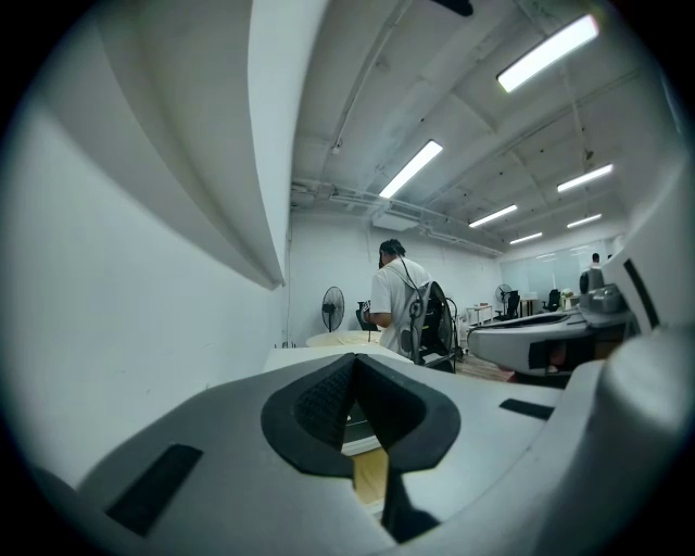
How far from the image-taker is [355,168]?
2.320 metres

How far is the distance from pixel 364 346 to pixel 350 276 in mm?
2733

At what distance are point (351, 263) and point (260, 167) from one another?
3086mm

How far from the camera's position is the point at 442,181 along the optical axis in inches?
106.33

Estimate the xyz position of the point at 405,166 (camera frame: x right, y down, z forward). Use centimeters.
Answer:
(72.2, -143.8, 185.8)

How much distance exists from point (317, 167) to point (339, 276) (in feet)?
6.505

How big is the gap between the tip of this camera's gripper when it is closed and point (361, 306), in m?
2.955

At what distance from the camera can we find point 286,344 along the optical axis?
263.0 cm

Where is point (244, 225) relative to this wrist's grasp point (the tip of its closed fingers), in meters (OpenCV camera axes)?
(-0.418, -0.251, 0.448)

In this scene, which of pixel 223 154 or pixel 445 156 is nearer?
pixel 223 154

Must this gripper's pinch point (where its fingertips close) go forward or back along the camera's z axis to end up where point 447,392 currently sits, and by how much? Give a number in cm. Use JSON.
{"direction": "back", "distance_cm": 5.5}

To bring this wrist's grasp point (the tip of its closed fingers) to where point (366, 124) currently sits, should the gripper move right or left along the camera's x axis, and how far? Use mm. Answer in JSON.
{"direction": "right", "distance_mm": 185}

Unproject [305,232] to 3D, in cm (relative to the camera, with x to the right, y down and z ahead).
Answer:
(-91.3, -88.5, 322.4)

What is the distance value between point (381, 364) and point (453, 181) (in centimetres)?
377.9

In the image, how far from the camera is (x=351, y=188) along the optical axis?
2594 millimetres

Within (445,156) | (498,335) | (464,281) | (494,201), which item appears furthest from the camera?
(464,281)

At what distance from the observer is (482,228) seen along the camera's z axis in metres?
4.206

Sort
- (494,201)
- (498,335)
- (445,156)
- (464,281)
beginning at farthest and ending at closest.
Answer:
1. (464,281)
2. (494,201)
3. (445,156)
4. (498,335)

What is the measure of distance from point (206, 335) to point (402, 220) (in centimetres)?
366.5

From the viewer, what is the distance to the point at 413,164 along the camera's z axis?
5.872 ft

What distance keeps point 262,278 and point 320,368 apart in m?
1.496

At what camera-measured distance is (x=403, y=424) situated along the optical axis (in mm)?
61

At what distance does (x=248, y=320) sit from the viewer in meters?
0.881

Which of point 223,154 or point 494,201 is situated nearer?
point 223,154

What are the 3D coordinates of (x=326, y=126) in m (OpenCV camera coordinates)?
(-0.279, -1.735, 1.496)

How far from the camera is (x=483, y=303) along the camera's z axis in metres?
4.405

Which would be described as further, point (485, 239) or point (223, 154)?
point (485, 239)
